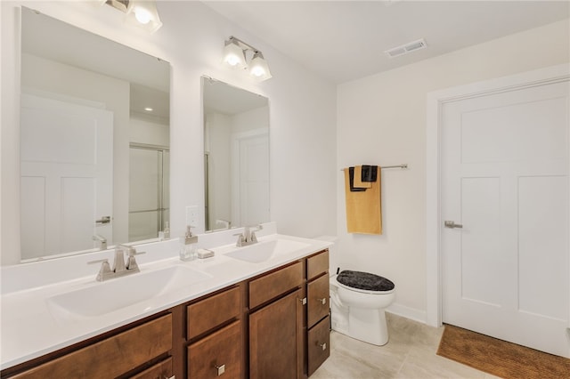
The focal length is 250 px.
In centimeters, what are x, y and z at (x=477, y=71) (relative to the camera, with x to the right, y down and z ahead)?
(160, -98, 211)

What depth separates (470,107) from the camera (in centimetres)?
218

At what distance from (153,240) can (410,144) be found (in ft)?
7.48

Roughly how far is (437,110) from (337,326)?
6.92 feet

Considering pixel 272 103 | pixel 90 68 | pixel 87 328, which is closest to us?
pixel 87 328

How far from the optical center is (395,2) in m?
1.59

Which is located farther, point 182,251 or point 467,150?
point 467,150

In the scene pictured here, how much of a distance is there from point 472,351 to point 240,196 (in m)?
2.10

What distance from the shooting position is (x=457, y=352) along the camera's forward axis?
6.26 ft

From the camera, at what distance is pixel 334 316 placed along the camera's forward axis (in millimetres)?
2254

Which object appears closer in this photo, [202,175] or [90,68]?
[90,68]

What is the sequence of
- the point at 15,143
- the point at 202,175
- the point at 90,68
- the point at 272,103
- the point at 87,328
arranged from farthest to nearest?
the point at 272,103, the point at 202,175, the point at 90,68, the point at 15,143, the point at 87,328

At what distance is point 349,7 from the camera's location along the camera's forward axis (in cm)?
166

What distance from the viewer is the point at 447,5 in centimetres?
164

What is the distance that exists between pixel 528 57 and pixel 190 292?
2.76 m

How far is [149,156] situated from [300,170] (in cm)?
134

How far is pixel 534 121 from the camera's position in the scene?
1944mm

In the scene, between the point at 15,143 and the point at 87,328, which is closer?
the point at 87,328

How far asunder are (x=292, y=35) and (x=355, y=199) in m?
1.63

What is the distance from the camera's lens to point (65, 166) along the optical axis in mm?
1110

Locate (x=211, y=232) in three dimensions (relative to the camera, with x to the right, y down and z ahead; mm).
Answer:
(-474, 279, 1643)

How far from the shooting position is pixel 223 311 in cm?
107

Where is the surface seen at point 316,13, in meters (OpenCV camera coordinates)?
(0.21, -1.18, 1.71)
